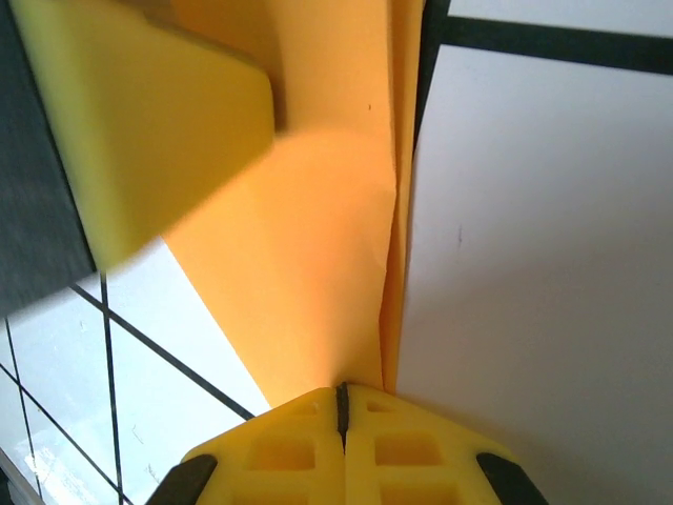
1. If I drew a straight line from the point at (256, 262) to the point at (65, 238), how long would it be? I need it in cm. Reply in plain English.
4.9 cm
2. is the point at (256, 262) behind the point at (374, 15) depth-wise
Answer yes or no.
yes
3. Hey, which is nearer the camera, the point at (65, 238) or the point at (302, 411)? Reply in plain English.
Closer: the point at (65, 238)
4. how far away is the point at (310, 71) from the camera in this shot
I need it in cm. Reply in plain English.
Roughly 7.3 cm.
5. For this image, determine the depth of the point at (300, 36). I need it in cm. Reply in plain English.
I'd say 7.2 cm.
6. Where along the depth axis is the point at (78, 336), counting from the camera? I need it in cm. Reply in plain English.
Somewhere near 16.9 cm.
